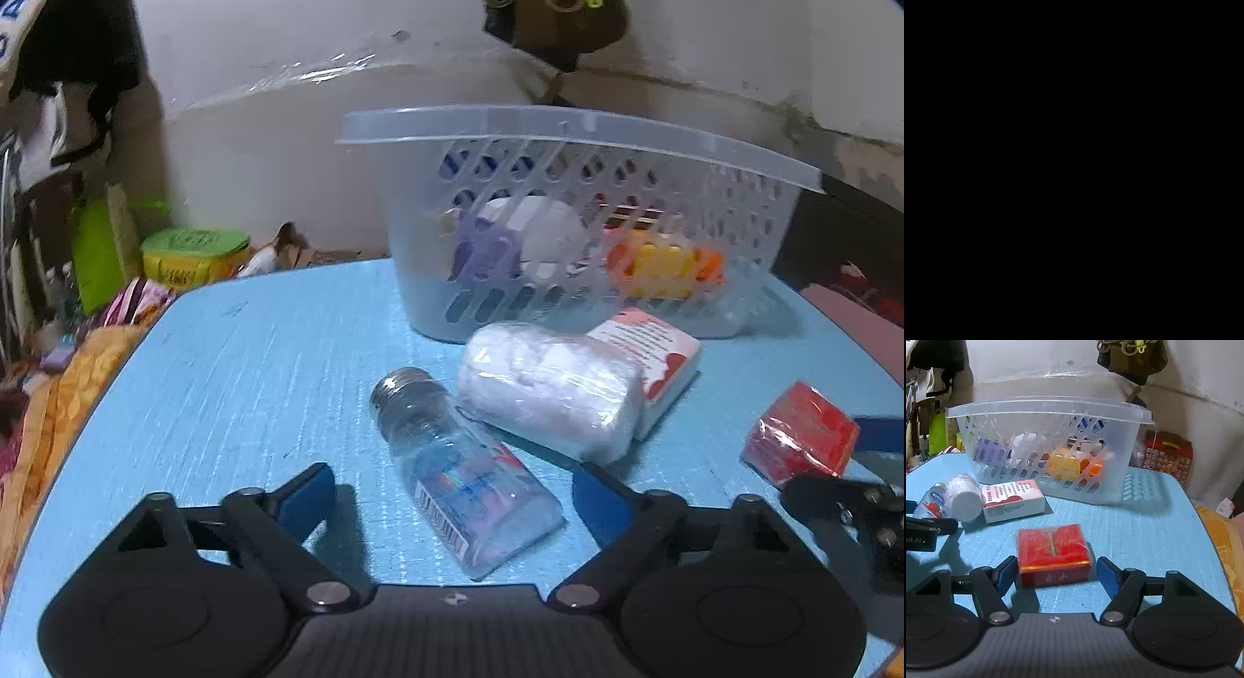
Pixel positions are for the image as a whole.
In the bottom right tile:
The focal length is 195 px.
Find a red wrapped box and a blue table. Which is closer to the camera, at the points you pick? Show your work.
Red wrapped box: pixel (1053, 557), depth ≈ 13.8 cm
Blue table: pixel (1151, 535), depth ≈ 20.7 cm
Comparison: 13.8 < 20.7
Closer to the camera: red wrapped box
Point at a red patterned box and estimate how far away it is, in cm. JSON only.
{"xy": [1168, 454], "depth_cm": 82.9}
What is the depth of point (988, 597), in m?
0.068
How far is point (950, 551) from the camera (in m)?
0.180
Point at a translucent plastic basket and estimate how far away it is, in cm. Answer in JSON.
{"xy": [1050, 410], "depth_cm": 17.8}
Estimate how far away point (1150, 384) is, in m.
0.702
